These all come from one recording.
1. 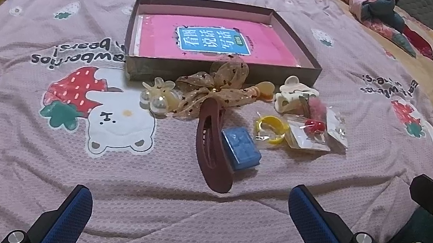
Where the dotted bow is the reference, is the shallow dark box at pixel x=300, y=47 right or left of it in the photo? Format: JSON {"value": "right"}
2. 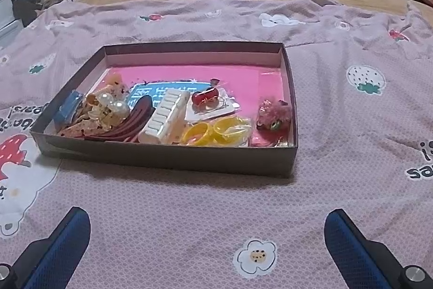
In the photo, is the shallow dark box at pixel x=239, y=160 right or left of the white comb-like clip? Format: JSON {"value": "right"}
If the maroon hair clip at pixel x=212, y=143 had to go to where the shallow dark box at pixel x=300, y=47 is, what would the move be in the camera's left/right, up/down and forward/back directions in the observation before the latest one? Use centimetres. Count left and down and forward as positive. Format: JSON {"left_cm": -18.3, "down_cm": -16.3, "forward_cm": 15.5}
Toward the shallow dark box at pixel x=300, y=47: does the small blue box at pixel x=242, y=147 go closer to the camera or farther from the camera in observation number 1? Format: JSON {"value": "farther"}
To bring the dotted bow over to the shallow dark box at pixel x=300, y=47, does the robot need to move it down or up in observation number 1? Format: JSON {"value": "up"}
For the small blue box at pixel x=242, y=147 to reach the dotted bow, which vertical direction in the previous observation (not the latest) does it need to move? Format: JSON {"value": "up"}
